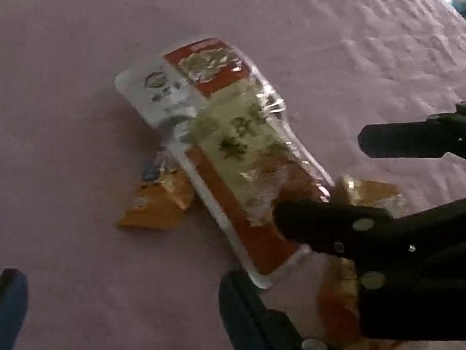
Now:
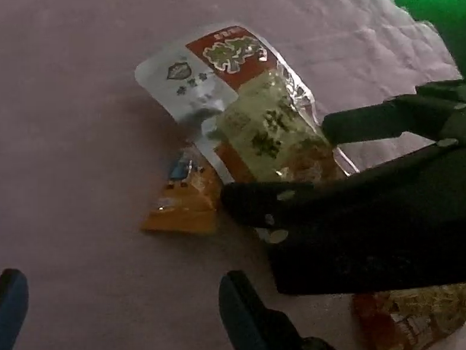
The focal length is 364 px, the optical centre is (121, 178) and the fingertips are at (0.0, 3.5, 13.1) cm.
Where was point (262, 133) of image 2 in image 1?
[230, 137]
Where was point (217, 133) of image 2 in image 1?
[189, 138]
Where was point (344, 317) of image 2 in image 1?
[308, 310]
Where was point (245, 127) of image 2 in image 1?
[215, 132]
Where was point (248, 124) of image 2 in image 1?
[217, 129]
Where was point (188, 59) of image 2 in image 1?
[164, 69]
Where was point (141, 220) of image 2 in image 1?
[118, 217]
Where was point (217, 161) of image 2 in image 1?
[187, 164]
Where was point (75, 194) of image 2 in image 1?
[59, 192]
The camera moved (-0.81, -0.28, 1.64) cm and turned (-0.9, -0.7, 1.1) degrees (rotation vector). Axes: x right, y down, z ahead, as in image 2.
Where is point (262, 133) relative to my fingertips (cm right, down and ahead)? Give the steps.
Same point in image 1: (230, 137)
Lens distortion: too large to triangulate
Depth ≈ 15.9 cm
Right of the camera ≈ 6.6 cm
Down from the camera ≈ -2.1 cm
Offset = (right, down, depth) - fingertips = (6.6, -2.1, 15.9) - (0.0, 3.5, 13.1) = (6.6, -5.6, 2.8) cm
Between the fingers? no
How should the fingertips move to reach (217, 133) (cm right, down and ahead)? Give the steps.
Same point in image 1: (189, 138)
Lens distortion: too large to triangulate
Depth ≈ 16.4 cm
Right of the camera ≈ 4.5 cm
Down from the camera ≈ -2.1 cm
Offset = (right, down, depth) - fingertips = (4.5, -2.1, 16.4) - (0.0, 3.5, 13.1) = (4.5, -5.6, 3.3) cm
Between the fingers? no
